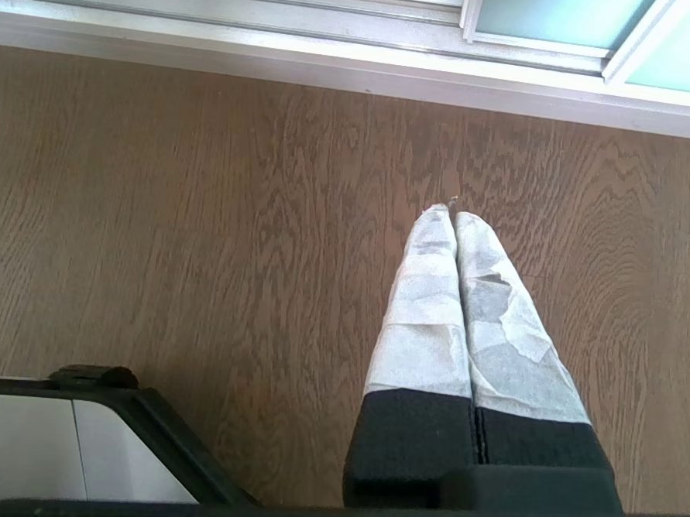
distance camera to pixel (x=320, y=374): 63.9 cm
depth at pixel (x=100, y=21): 66.0 cm
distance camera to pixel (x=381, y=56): 62.4 cm
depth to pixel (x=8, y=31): 71.5 cm
